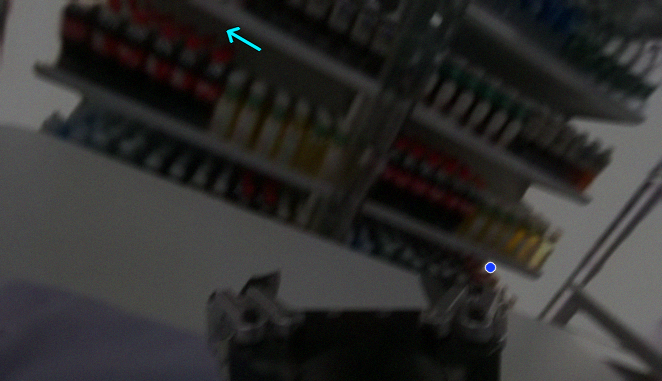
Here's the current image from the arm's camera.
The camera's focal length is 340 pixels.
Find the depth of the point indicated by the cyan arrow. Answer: Roughly 124 centimeters.
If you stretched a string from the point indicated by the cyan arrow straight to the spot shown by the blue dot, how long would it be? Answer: Roughly 168 centimeters.
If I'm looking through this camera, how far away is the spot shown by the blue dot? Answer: Roughly 182 centimeters.
